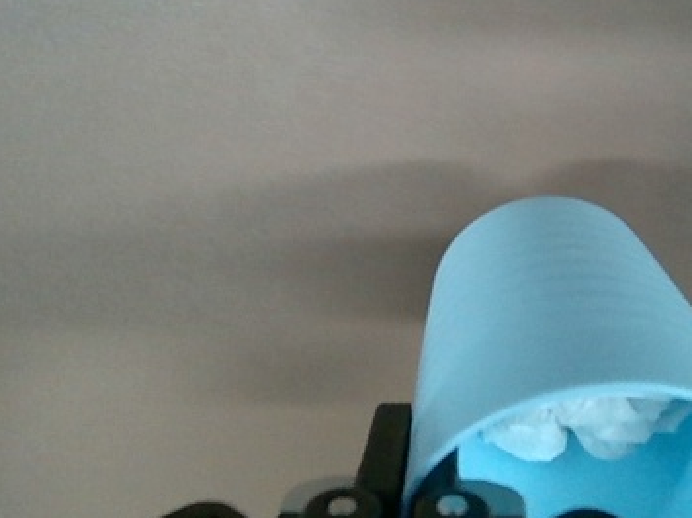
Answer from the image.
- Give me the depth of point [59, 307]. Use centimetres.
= 26
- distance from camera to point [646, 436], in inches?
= 7
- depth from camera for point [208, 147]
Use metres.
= 0.23
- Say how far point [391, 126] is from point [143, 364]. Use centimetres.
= 12
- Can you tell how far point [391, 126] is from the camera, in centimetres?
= 22
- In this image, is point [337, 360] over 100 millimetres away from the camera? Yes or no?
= yes
